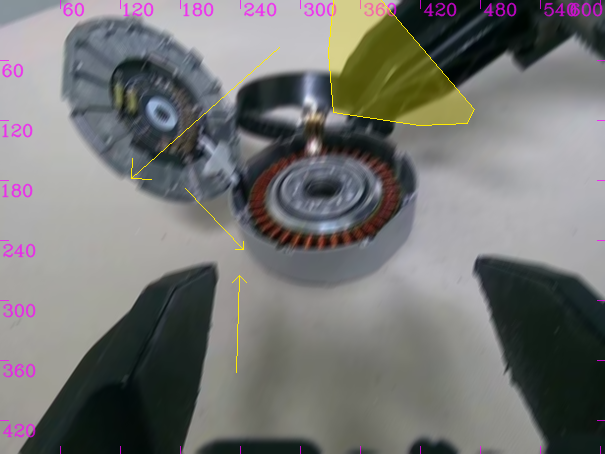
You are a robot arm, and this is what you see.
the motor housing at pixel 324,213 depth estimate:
16.8cm
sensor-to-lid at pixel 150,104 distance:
16.0cm
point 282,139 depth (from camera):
20.0cm
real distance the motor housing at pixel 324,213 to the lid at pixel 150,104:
8.5cm
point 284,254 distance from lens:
15.9cm
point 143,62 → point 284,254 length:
9.7cm
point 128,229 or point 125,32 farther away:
point 128,229
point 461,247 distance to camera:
17.7cm
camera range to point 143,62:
15.7cm
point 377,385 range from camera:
13.7cm
